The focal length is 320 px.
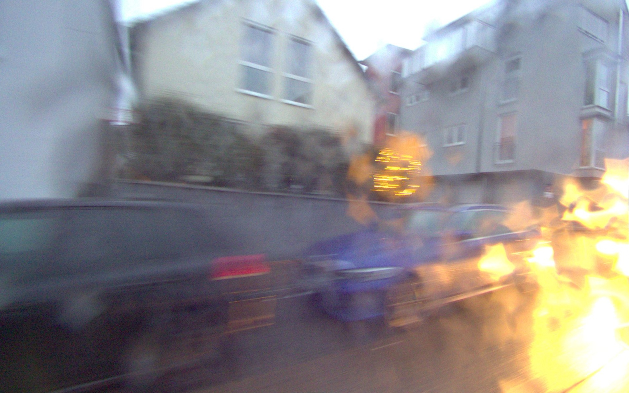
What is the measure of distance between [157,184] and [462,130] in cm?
1763

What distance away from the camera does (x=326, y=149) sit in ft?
23.5

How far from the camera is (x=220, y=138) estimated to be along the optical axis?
5966mm

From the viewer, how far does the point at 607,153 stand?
18084mm

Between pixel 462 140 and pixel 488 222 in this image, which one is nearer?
pixel 488 222

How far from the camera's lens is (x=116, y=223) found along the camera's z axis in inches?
93.1

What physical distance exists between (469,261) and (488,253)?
44 cm

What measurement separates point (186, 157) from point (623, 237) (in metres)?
8.36

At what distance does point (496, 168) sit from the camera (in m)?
16.7

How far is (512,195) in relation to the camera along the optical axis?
1705cm

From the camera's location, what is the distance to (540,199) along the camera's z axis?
50.6 feet

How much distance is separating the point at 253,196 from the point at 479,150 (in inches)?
604

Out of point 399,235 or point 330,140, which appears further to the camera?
point 330,140

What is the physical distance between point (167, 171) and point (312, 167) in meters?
2.85

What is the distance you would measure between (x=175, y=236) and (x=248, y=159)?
407 centimetres

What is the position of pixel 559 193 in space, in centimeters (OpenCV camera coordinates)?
(1209, -25, 1611)

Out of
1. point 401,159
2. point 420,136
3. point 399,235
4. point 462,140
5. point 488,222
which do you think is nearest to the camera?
point 399,235

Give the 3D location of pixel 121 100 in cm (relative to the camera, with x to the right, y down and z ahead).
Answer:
(-311, -151, 512)

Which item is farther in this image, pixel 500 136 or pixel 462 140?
pixel 462 140

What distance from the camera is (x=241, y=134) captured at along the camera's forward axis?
6.19m

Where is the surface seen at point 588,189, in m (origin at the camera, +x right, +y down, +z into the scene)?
(14.47, -0.49, 17.21)

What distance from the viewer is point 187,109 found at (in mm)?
5733

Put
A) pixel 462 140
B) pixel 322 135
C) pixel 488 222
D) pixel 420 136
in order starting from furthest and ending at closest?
pixel 420 136, pixel 462 140, pixel 322 135, pixel 488 222
